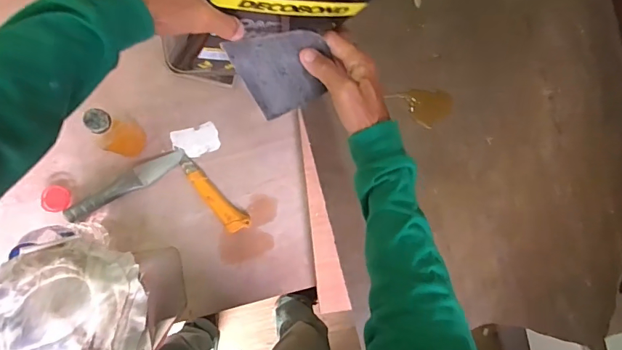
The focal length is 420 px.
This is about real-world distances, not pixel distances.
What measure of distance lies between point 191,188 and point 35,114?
437 mm

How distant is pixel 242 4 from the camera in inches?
14.37

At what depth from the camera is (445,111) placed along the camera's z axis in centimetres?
75.0

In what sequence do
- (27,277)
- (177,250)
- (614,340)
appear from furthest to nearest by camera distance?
(614,340), (177,250), (27,277)

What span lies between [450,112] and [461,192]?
5.64 inches

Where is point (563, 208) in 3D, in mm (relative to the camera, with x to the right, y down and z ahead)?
(455, 61, 762)

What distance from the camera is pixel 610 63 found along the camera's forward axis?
77.0 centimetres

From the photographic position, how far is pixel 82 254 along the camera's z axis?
46.2cm

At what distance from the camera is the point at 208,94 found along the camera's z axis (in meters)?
0.724

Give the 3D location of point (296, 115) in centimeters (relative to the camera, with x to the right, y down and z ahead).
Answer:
(-2.5, -10.2, 72.3)

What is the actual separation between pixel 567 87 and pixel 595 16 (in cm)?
14.1

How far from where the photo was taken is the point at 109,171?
684mm

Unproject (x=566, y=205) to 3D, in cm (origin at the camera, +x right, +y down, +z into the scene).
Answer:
(46.0, 5.6, 76.1)

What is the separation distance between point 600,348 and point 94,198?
34.92 inches

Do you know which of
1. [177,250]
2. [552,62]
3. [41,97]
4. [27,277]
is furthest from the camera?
[552,62]

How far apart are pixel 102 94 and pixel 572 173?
2.679 feet

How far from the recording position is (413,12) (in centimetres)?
75.0

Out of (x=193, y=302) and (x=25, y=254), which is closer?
(x=25, y=254)

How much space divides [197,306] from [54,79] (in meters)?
0.512

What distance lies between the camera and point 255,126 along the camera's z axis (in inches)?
28.80

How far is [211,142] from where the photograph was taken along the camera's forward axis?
2.367 ft

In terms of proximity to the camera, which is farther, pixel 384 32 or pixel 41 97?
pixel 384 32

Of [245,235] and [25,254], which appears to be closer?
[25,254]
